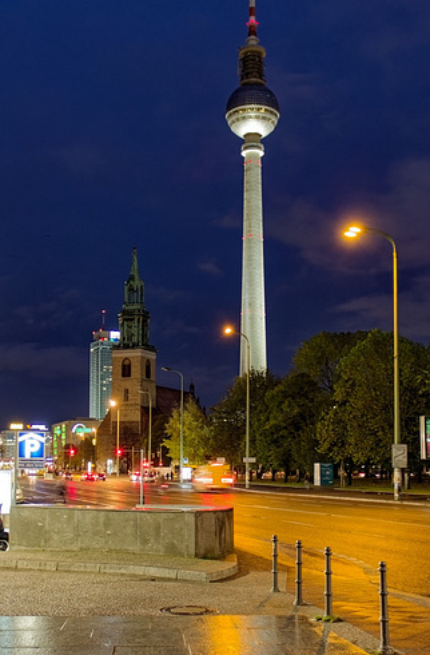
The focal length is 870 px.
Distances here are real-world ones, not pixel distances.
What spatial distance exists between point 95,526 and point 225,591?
4292 millimetres

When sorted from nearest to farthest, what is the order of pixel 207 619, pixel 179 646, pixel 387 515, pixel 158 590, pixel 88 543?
pixel 179 646 → pixel 207 619 → pixel 158 590 → pixel 88 543 → pixel 387 515

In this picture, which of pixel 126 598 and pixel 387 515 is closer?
pixel 126 598

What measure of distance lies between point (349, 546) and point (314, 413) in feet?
172

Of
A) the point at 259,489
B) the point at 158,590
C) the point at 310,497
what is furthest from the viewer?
the point at 259,489

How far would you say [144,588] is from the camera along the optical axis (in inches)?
493

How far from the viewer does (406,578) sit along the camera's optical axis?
14.7 metres

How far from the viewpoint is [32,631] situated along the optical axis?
9.32 meters

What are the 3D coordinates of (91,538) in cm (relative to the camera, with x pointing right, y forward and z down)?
(-226, 1605, 385)

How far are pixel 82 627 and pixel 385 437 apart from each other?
47.1 m

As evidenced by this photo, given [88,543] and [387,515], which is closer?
[88,543]

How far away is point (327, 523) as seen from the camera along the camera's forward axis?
26102mm

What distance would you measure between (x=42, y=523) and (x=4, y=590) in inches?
161

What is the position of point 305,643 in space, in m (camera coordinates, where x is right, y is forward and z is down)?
(0.89, 8.79, 3.14)

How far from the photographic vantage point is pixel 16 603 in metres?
11.2

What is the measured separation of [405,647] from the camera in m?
9.19

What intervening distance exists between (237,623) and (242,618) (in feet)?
1.20

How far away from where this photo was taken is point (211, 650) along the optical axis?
8482mm

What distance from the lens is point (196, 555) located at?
1525cm

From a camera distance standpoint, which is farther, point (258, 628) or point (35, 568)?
point (35, 568)

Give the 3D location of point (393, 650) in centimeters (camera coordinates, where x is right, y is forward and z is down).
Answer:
(171, 853, 310)

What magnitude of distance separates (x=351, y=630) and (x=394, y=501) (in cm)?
3075

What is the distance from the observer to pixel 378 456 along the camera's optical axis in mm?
56273
